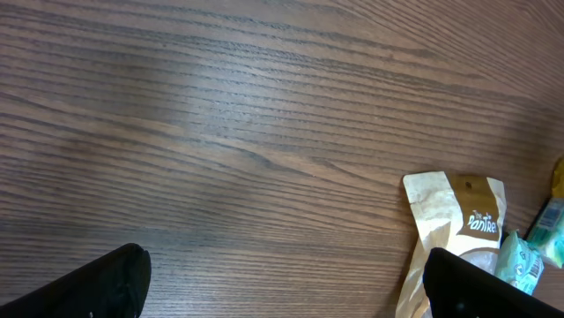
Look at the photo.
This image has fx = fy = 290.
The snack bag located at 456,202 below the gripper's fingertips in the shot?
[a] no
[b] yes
[a] no
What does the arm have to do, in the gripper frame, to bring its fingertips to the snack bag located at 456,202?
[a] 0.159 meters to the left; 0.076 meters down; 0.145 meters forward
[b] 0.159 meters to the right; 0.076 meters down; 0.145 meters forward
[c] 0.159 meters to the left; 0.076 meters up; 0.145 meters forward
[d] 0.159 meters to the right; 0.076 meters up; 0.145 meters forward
[b] 0.159 meters to the right; 0.076 meters down; 0.145 meters forward
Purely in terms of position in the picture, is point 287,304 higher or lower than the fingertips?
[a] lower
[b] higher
[a] lower
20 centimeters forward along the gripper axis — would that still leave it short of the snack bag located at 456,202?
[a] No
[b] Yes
[a] No
